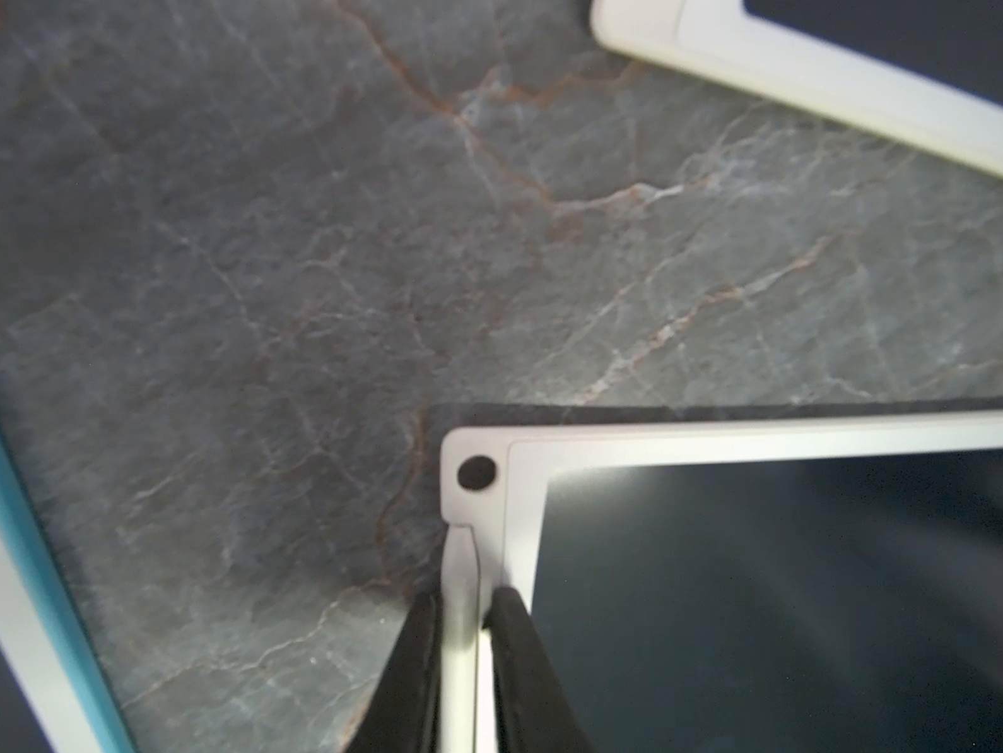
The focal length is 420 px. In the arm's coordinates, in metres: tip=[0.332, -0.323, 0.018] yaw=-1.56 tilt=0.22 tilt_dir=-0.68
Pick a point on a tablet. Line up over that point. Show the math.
Tablet: at (938, 74)
Spot straight below the gripper: (454, 613)
Gap right in the picture ≈ 0.084 m
Gap up in the picture ≈ 0.100 m
Picture right, in the arm's axes = (cos(yaw), sin(yaw)) = (cos(-1.56), sin(-1.56)) = (0.011, -1.000)
Picture up, in the arm's axes = (-sin(yaw), cos(yaw)) = (1.000, 0.011)
Move = gap right × picture right + gap up × picture up = 0.084 × (0.011, -1.000) + 0.100 × (1.000, 0.011) = (0.101, -0.083) m
New position = tip + move = (0.332, -0.323) + (0.101, -0.083) = (0.433, -0.406) m
Length of the move = √(0.101² + (-0.083)²) = 0.131 m
Lined up to begin with (within 0.02 m)? 0.131 ≥ 0.02, so no
